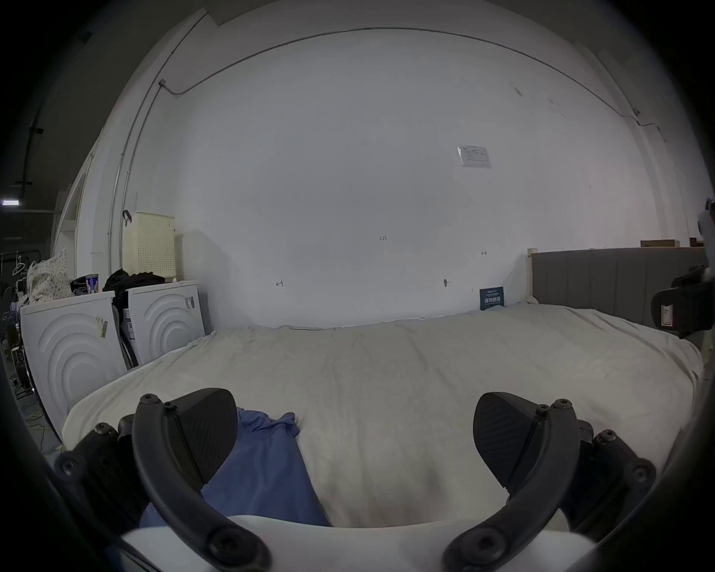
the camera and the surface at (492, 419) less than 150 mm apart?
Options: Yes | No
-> Yes
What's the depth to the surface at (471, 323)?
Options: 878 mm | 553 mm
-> 878 mm
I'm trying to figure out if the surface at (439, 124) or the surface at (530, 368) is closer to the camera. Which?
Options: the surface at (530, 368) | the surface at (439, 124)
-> the surface at (530, 368)
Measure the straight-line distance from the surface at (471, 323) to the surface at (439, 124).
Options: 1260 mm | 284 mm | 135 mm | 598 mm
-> 1260 mm
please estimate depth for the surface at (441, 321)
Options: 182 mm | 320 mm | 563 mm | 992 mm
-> 992 mm
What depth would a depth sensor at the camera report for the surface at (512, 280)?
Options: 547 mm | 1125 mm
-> 1125 mm
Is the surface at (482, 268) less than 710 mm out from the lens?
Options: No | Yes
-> No
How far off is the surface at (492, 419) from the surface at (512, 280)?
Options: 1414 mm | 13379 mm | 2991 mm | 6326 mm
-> 1414 mm
